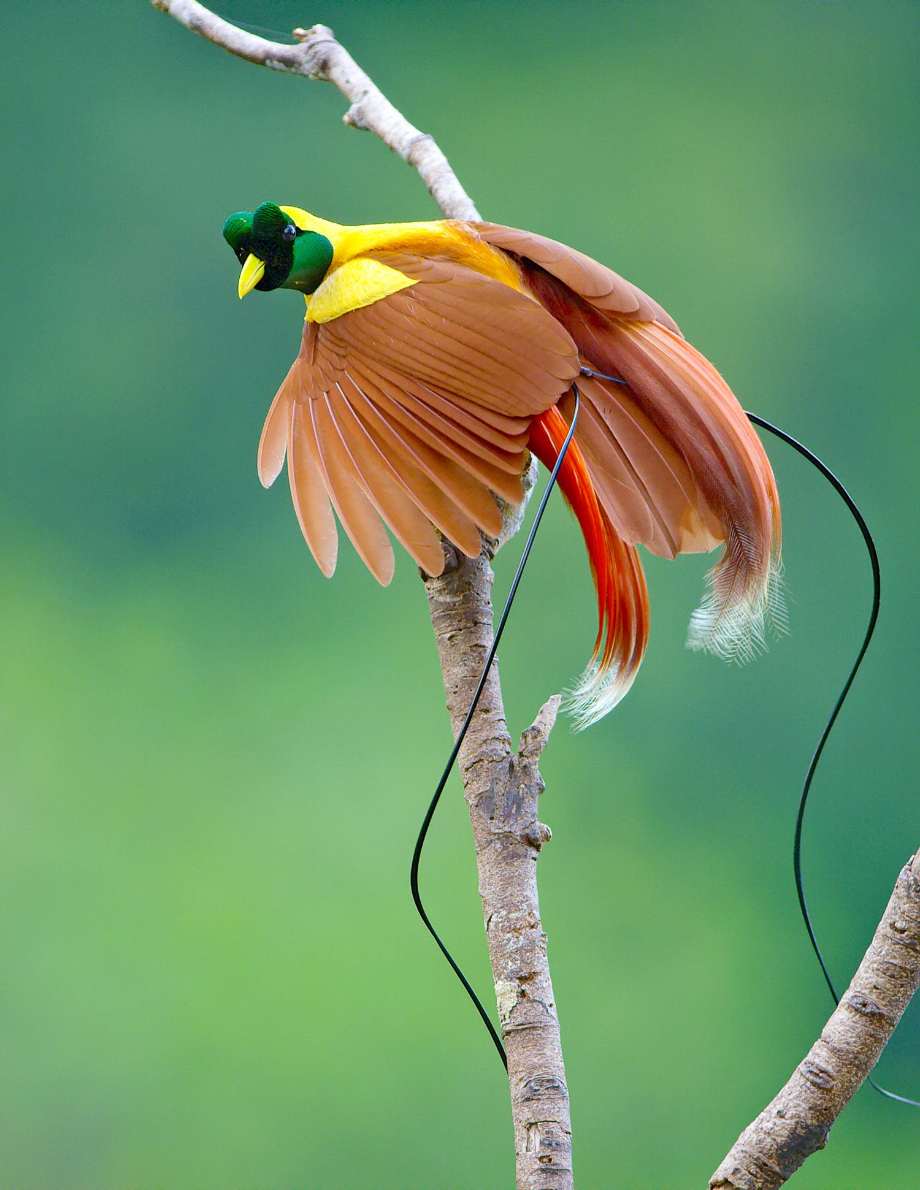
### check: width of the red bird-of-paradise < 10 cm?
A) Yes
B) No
B) No

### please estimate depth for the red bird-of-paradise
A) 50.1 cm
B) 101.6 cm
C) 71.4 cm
C) 71.4 cm

